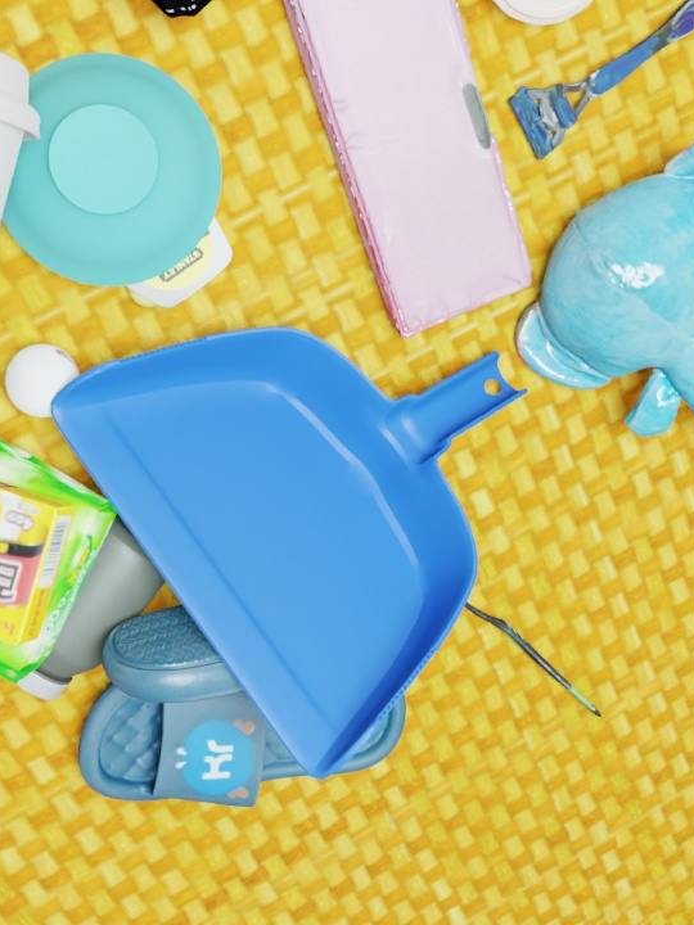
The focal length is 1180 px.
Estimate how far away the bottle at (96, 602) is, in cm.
68.3
